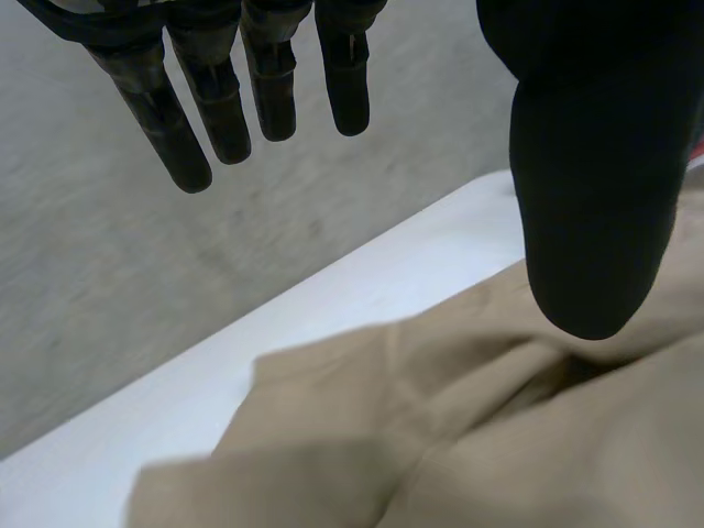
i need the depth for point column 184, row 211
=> Roughly 646 mm
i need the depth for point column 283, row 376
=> Roughly 421 mm
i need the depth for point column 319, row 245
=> Roughly 773 mm
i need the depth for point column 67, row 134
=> Roughly 562 mm
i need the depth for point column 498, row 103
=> Roughly 1008 mm
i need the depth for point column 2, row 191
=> Roughly 529 mm
